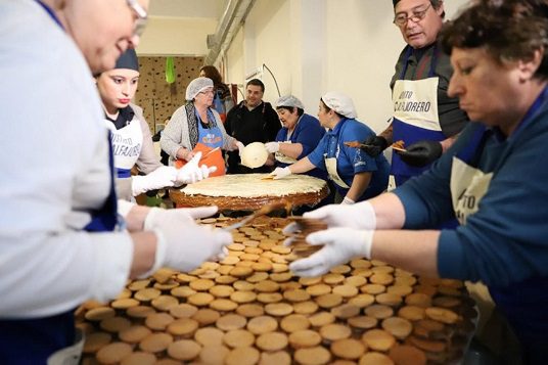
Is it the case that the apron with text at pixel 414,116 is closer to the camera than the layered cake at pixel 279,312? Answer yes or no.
no
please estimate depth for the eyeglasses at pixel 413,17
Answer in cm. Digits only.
183.4
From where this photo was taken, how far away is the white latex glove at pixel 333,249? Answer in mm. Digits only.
1201
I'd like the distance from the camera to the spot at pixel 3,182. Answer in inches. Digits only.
35.5
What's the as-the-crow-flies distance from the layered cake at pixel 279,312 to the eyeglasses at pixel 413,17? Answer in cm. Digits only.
111.9
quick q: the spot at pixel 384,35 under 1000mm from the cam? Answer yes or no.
no
